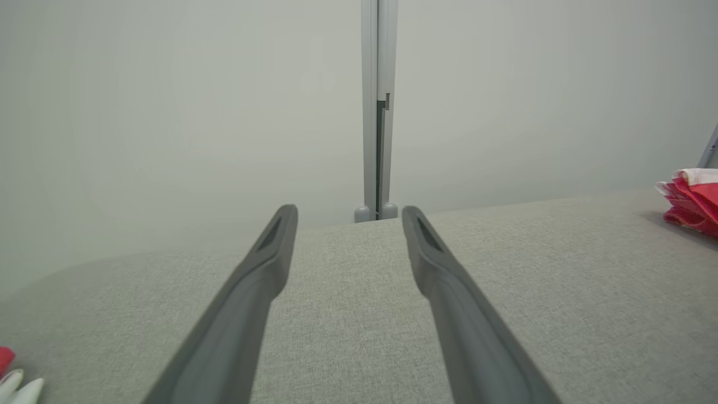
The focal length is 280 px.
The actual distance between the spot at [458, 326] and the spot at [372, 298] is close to 193mm.
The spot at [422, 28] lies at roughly 521mm from the camera.
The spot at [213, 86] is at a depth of 499mm.
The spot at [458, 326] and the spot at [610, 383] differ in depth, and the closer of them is the spot at [458, 326].
